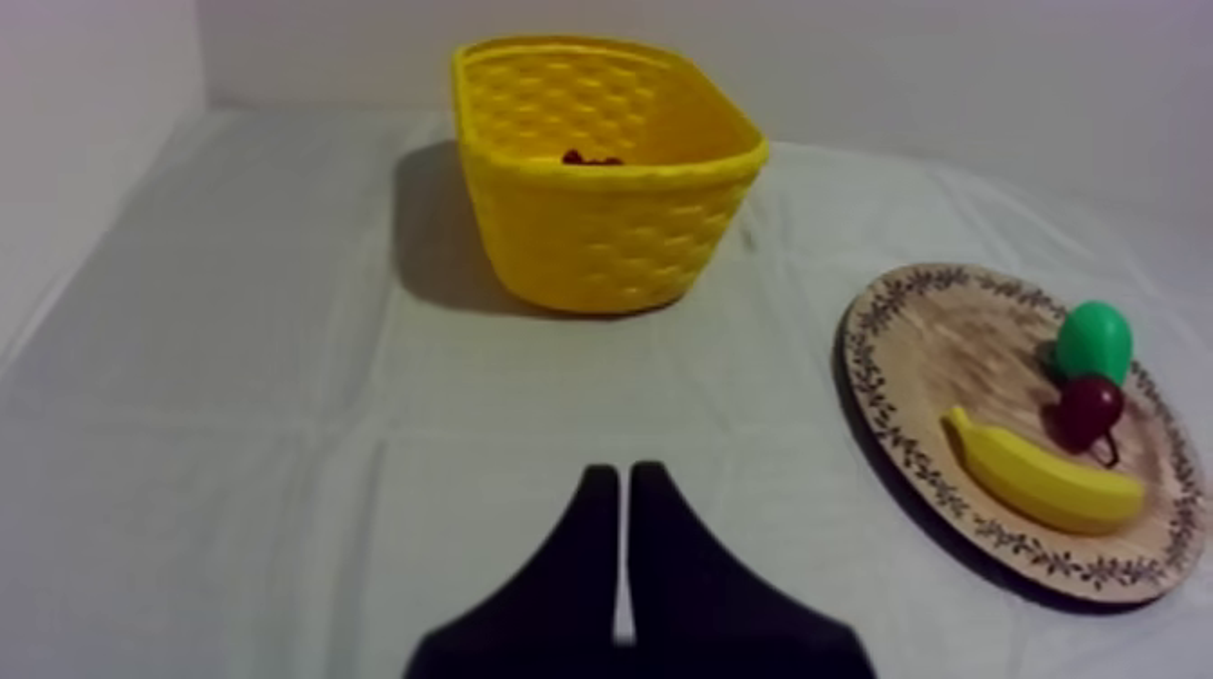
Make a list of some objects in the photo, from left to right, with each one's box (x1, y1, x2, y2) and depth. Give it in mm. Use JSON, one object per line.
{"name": "yellow plastic basket", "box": [453, 36, 769, 312], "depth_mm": 360}
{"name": "round wooden plate", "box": [843, 264, 1206, 603], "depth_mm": 471}
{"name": "yellow toy banana", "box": [946, 406, 1146, 535], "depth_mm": 338}
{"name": "green toy egg", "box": [1054, 302, 1132, 385], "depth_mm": 429}
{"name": "dark red fruit", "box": [1056, 376, 1125, 450], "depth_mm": 394}

